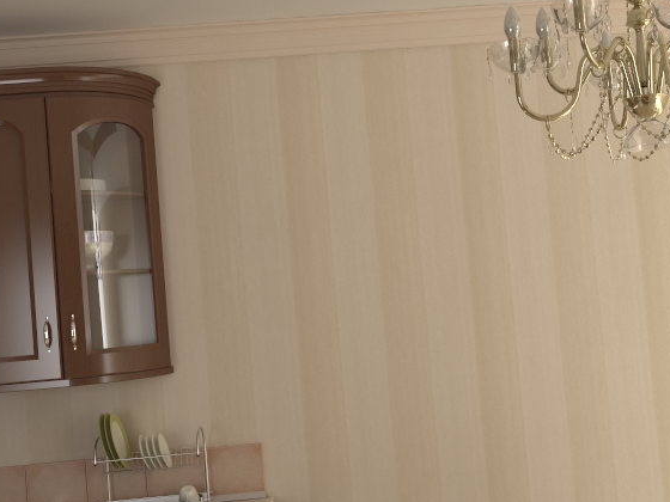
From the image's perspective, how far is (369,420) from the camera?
3.73m

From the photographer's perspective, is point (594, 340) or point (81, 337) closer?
point (81, 337)

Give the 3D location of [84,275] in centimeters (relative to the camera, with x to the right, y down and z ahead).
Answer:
(-80, 8, 347)

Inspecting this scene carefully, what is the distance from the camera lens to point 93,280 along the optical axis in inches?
137

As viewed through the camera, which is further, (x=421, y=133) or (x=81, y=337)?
(x=421, y=133)

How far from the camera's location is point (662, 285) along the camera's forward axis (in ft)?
12.3

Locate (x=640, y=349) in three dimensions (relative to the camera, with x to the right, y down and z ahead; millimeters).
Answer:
(1095, 354, 3741)

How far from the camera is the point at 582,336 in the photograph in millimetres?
3744

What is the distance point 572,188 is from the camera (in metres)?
3.77

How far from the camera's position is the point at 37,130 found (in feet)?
11.4

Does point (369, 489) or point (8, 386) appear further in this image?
point (369, 489)

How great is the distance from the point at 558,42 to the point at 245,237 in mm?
2120

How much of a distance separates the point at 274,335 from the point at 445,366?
2.01 ft

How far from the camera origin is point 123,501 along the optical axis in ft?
12.1

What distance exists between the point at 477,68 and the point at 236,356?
1339 millimetres

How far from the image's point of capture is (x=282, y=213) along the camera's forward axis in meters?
3.77

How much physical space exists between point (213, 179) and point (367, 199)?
55cm

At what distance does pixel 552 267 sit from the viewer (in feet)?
12.3

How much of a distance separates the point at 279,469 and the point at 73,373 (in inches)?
31.0

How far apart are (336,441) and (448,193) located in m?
0.96

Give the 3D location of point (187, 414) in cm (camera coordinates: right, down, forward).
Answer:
(-51, 57, 373)
